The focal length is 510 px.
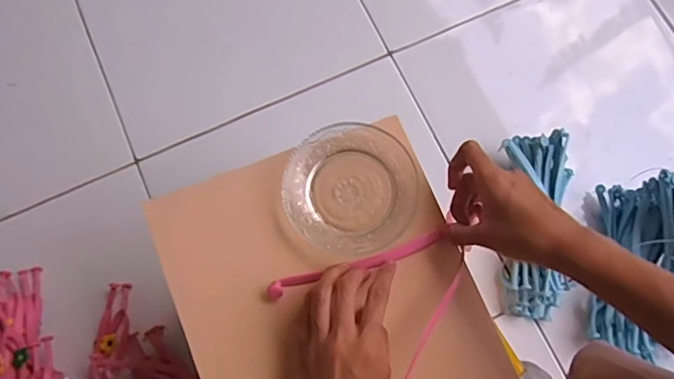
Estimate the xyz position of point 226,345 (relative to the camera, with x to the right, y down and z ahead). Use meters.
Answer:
(-0.090, 0.129, 0.425)

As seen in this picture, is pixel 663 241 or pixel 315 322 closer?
pixel 315 322

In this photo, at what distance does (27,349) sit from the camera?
0.626 metres

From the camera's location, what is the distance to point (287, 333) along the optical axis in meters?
0.425

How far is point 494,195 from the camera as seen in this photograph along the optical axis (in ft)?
1.252

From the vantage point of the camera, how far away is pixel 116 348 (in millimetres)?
645

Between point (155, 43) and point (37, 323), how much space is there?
1.953 ft

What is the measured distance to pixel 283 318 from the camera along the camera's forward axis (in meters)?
0.428

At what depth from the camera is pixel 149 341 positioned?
0.655 meters

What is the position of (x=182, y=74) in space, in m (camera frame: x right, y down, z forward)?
(-0.321, -0.239, 1.081)

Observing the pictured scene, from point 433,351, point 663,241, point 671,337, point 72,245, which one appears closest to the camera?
point 671,337

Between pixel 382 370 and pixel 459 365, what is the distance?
0.248 feet

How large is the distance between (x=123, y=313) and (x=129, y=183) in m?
0.173

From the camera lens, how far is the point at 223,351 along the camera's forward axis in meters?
0.424

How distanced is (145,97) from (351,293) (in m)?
0.821

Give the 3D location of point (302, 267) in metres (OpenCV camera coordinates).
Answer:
(-0.028, 0.066, 0.435)

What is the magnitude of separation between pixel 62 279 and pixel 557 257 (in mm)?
619

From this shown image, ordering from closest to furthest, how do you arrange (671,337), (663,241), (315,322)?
(671,337)
(315,322)
(663,241)

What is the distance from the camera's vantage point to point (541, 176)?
64.5 cm

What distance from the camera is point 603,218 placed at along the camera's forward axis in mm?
659

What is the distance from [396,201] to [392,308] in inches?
3.56

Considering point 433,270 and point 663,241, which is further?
point 663,241

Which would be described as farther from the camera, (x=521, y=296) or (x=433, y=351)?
(x=521, y=296)
